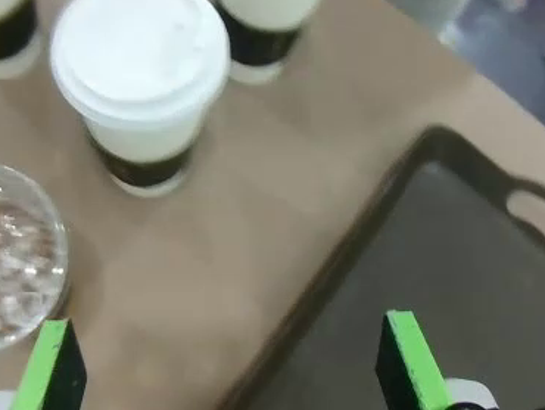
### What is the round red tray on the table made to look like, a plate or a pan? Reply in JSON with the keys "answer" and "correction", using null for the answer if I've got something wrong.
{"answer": null, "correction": "The tray is dark grey with straight sides, not round and red."}

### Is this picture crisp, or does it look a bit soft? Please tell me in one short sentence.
The picture looks soft and somewhat blurry.

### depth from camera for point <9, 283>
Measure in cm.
Approximately 22.9 centimeters.

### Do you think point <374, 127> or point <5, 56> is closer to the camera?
Point <5, 56>.

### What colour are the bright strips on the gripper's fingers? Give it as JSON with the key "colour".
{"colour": "green"}

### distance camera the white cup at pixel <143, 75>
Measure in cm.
Approximately 23.9 centimeters.

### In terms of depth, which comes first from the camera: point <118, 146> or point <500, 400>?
Point <118, 146>.

